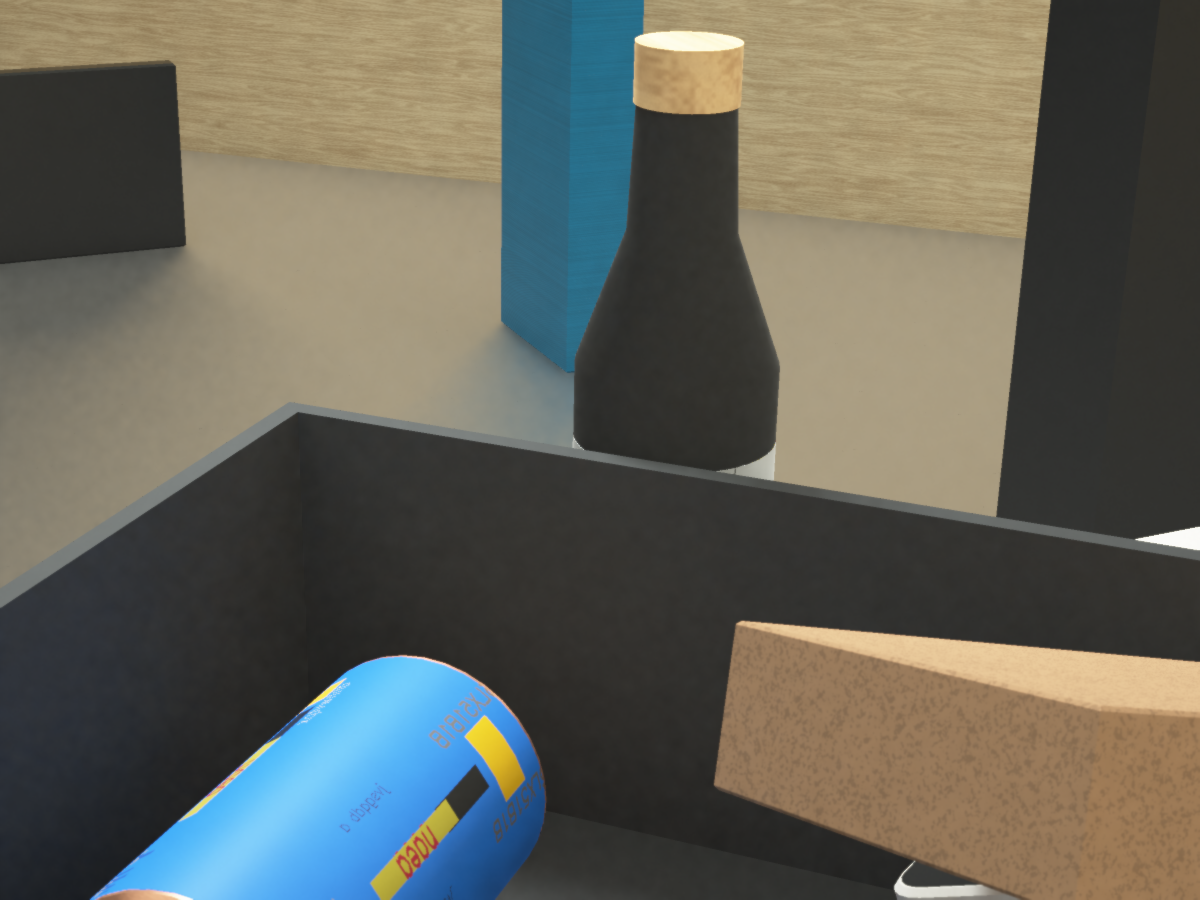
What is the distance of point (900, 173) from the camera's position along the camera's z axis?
385.6 centimetres

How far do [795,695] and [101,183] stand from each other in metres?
3.341

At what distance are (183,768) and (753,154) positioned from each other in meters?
3.485

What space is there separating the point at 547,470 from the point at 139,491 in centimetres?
210.8

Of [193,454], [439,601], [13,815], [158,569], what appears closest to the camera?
[13,815]

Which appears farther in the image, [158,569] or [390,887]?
[158,569]

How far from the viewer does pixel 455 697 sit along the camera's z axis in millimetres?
473

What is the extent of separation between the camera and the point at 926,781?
13.48 inches

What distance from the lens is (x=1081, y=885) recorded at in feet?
1.022

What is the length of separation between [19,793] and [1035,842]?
263 mm

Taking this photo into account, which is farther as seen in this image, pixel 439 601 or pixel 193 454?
pixel 193 454

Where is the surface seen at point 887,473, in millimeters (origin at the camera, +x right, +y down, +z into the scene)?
(394, 32, 2691)

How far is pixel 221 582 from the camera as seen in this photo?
0.551 meters

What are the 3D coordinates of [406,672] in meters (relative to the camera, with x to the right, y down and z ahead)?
(-0.047, 0.054, 0.478)

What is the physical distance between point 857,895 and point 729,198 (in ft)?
0.658

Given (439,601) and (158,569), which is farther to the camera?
(439,601)

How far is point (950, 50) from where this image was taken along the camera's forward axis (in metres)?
3.742

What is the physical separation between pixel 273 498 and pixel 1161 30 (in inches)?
55.11

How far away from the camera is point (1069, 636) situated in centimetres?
51.4

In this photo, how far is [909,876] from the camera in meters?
0.440

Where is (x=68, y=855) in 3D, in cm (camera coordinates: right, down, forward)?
(-13.5, 10.3, 49.9)

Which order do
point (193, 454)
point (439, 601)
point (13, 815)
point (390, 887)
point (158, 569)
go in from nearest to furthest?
point (390, 887) → point (13, 815) → point (158, 569) → point (439, 601) → point (193, 454)

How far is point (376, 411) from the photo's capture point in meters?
2.870
